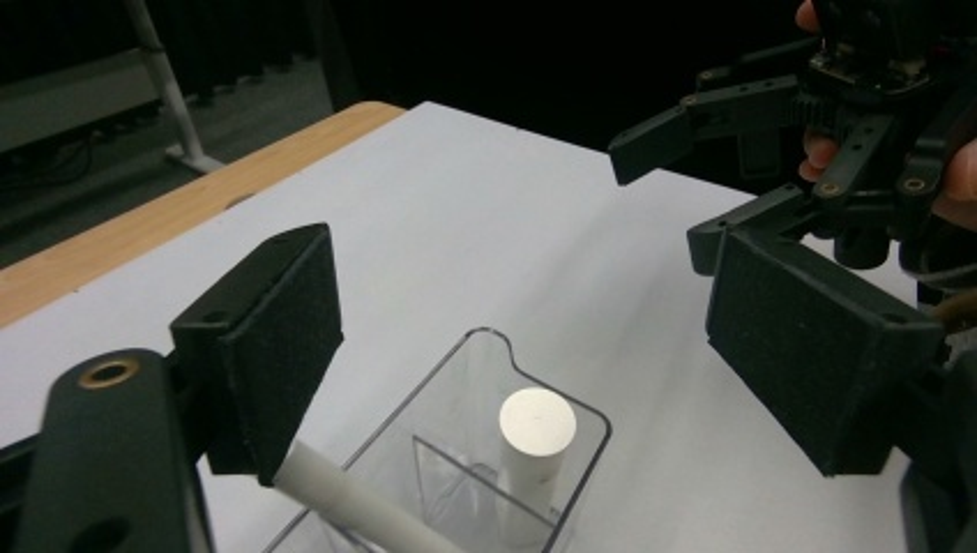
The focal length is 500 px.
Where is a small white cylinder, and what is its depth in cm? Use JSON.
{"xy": [538, 420], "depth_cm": 17.8}
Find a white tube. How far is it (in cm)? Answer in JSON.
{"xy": [314, 480], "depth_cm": 12.8}
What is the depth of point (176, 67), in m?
1.971
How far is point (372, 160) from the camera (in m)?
0.489
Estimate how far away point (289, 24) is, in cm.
232.0
